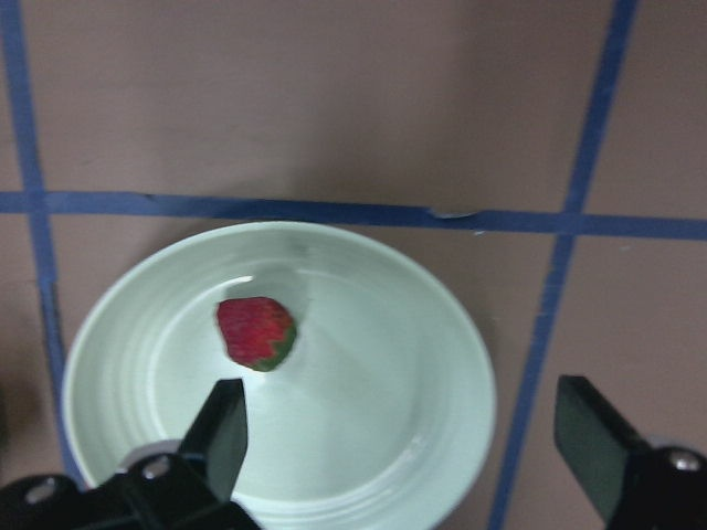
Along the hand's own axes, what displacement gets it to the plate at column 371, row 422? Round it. Left by 1cm, down by 6cm and forward by 9cm.
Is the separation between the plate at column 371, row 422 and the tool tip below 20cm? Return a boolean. True
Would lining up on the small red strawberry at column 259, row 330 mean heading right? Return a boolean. False
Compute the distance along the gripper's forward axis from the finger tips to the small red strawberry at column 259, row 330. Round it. 7cm.
